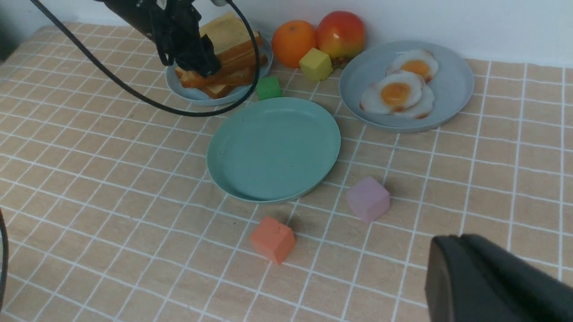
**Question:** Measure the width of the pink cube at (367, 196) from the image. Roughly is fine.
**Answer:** 0.05 metres

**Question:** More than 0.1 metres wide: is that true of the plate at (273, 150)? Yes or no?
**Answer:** yes

